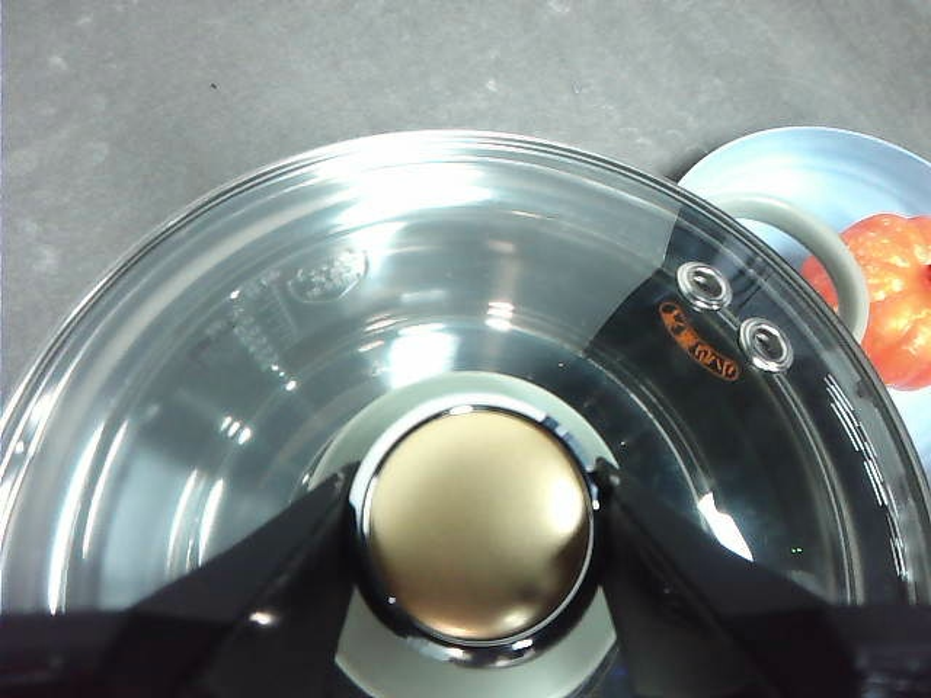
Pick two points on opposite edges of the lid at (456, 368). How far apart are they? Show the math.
Actual size ≈ 21.9 cm
Edges: (29, 374), (866, 364)
Size in pixels = √((866 − 29)² + (374 − 364)²) = 837 px
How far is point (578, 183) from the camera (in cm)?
20.1
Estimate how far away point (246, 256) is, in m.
0.197
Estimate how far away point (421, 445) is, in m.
0.109
